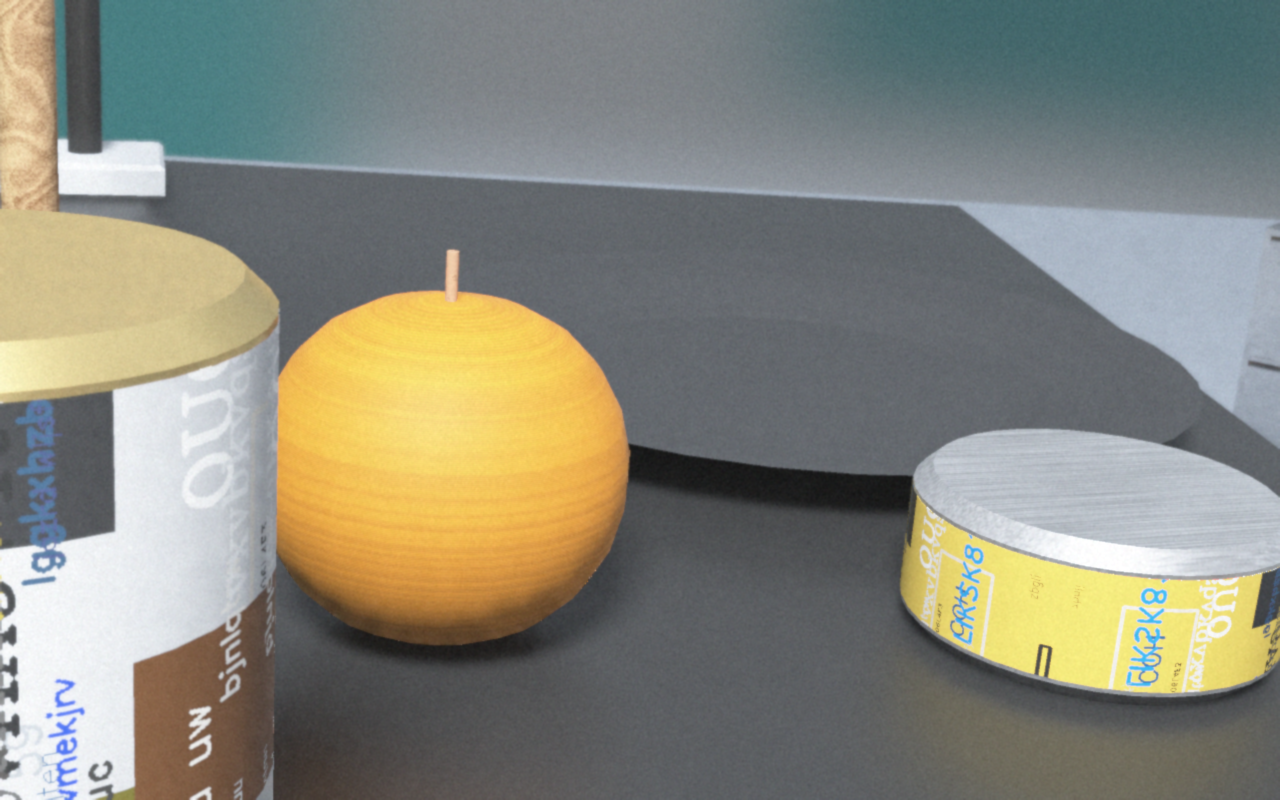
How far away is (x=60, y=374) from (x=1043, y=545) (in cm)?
23.3

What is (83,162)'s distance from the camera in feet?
2.528

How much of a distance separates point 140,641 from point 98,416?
0.088ft

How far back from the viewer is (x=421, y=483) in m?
0.331

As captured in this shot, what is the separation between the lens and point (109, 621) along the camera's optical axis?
0.613 feet

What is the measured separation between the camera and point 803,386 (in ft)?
1.836

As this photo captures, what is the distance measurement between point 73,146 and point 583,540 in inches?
20.49

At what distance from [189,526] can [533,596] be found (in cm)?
16.0

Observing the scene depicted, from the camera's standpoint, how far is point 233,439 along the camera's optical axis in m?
0.197

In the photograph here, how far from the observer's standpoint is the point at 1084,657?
14.21 inches

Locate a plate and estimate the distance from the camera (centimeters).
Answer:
[837,357], 59.6 centimeters

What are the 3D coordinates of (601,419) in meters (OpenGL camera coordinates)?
(-0.008, -0.004, -0.353)

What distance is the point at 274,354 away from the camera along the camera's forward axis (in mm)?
207

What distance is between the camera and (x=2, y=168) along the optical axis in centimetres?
37.9

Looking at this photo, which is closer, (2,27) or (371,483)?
(371,483)

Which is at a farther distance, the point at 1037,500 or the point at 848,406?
the point at 848,406

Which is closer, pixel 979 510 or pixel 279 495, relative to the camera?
pixel 279 495

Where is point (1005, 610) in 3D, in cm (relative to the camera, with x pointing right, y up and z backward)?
(7.6, -4.4, -36.6)
